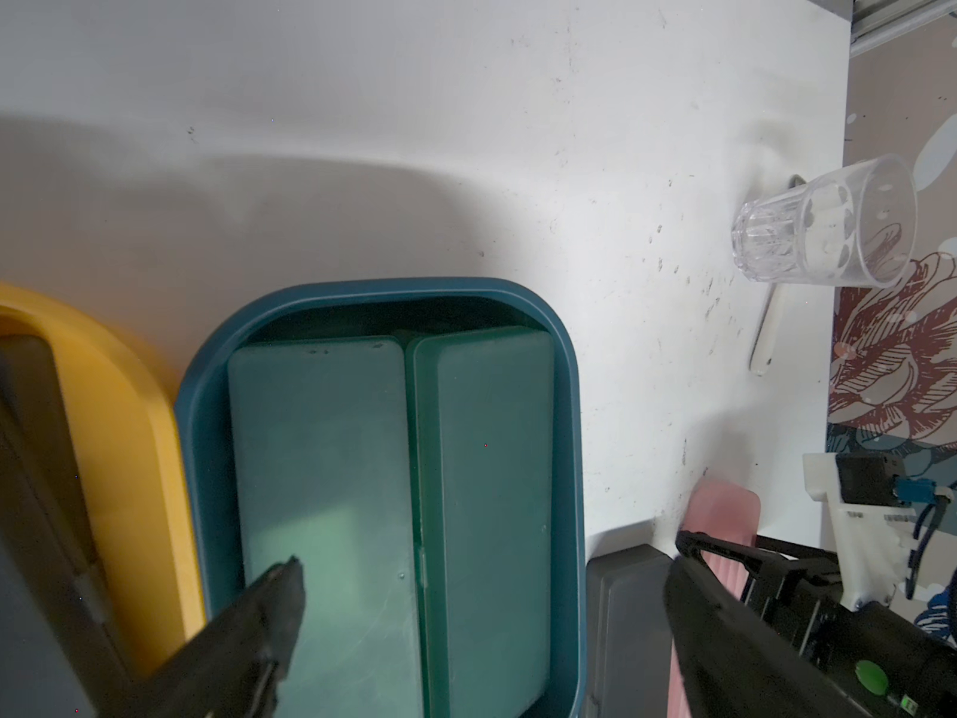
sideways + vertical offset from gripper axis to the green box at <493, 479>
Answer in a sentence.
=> Move 0.4 centimeters right and 4.3 centimeters down.
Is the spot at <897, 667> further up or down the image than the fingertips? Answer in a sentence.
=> In the image, the spot at <897, 667> appears further down.
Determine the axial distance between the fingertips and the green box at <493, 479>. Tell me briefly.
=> Around 7.6 centimeters forward.
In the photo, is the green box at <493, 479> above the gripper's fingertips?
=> Yes.
